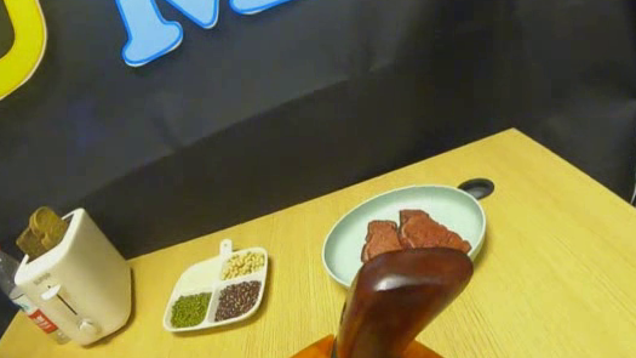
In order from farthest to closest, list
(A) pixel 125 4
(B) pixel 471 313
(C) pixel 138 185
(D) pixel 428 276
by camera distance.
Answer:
1. (C) pixel 138 185
2. (A) pixel 125 4
3. (B) pixel 471 313
4. (D) pixel 428 276

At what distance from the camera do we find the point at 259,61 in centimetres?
59.8

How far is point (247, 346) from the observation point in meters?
0.41

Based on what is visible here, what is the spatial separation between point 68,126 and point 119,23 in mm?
232

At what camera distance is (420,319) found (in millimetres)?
89

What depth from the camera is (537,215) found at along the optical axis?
1.330ft

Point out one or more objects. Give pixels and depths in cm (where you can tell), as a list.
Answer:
- pale wooden table [624, 336]: 21.8 cm
- small bottle [5, 273]

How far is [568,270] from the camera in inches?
12.36

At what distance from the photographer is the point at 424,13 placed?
55.6 centimetres

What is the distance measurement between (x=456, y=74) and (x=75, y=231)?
676 millimetres

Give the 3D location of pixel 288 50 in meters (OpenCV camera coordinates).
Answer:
(-0.050, -0.231, 0.590)

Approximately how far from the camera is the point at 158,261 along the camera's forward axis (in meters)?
0.69

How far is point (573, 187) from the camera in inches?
16.30

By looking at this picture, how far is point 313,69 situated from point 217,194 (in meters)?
0.30

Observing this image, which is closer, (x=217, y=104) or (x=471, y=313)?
(x=471, y=313)

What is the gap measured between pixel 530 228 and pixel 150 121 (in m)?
0.61

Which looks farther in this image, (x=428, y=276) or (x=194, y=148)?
(x=194, y=148)

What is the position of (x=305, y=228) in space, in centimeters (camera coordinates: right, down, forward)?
(-2.0, 8.8, 60.7)
